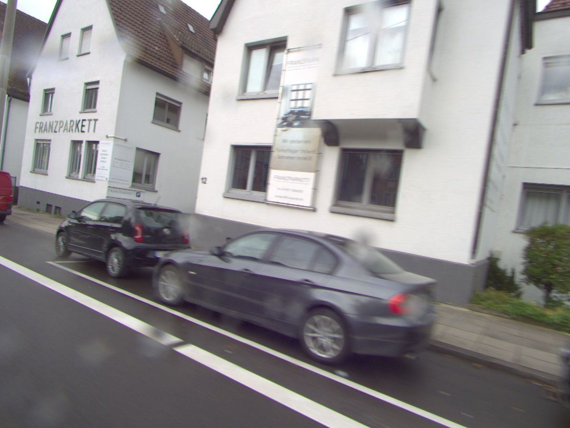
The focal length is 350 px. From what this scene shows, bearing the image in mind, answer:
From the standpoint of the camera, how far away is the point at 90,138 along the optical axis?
17.3m

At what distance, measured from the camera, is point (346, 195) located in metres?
13.1

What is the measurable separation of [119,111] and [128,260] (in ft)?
37.9

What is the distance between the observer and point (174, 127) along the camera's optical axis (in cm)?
1845

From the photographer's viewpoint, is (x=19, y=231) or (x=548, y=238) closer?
(x=548, y=238)

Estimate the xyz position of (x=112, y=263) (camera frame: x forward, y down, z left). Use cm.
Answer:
(699, 92, 337)

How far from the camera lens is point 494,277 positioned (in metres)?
9.65

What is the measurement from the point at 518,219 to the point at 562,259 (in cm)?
327

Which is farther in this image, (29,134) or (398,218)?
(29,134)

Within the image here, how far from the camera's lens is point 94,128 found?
55.9 feet

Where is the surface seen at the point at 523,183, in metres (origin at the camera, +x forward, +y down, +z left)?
(11.01, -0.93, -7.65)

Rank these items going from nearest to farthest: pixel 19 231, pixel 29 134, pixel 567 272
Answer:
1. pixel 567 272
2. pixel 19 231
3. pixel 29 134

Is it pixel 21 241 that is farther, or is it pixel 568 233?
pixel 21 241

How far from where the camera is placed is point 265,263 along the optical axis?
178 inches

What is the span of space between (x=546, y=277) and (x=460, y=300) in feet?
9.18

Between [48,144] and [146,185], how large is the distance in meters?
7.33

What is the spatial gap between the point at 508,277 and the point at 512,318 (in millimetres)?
3496

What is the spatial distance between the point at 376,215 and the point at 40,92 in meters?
21.6

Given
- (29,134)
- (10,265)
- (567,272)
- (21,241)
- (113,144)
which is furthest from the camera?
(29,134)

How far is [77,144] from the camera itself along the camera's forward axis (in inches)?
735

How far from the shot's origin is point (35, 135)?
21061 millimetres

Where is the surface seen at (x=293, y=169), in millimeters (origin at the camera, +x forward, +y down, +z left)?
(10122, -1228, -253)

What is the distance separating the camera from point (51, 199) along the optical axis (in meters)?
19.3
